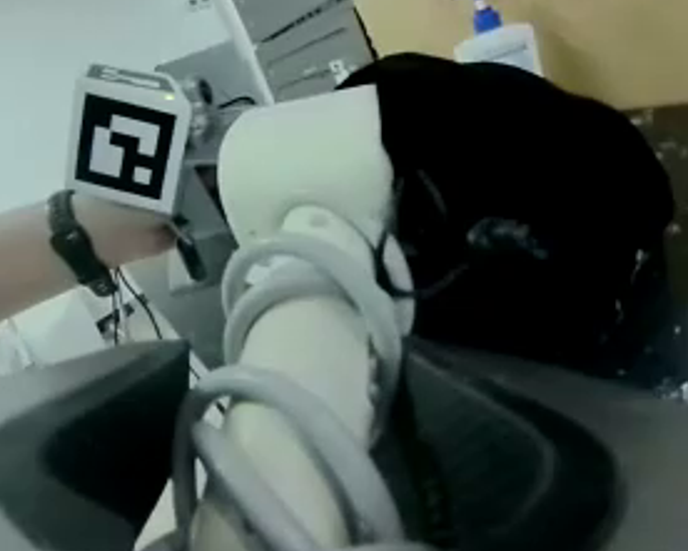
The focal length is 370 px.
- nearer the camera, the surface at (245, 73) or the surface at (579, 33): The surface at (579, 33)
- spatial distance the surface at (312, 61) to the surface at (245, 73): 1.76 metres
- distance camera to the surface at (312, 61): 1.00 metres
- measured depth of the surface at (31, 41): 1.52 metres
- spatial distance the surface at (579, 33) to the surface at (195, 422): 0.51 metres
